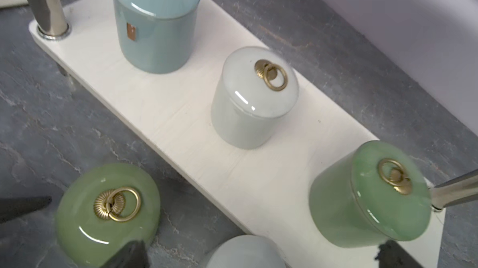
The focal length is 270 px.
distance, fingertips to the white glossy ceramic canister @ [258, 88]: 15 cm.
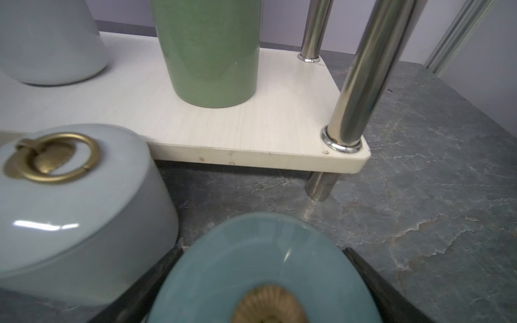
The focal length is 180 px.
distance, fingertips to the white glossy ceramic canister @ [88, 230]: 8 cm.
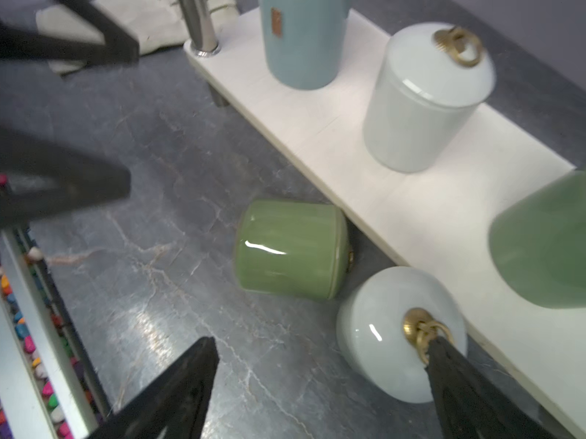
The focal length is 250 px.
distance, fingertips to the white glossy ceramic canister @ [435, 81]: 16 cm.
